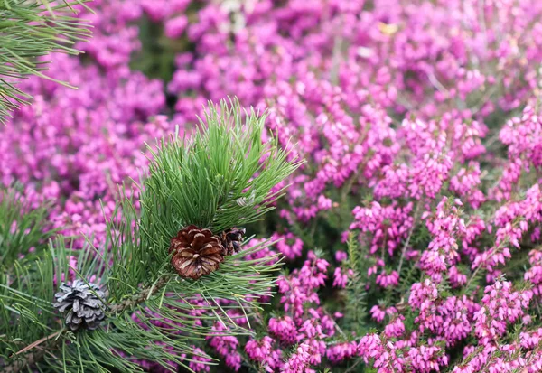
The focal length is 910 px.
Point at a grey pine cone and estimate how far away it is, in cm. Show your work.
Position in the image: (81, 304)
Edges: (60, 286), (100, 321)
Size in the image = sqrt((100 - 60)^2 + (321 - 286)^2) = 53 px
Physical size ≈ 4.2 cm
Depth = focal length * physical size / size in the image = 910 * 4.2 / 53 = 72.1 cm
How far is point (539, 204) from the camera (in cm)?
79.2
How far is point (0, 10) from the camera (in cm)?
64.0
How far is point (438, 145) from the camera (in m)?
0.859
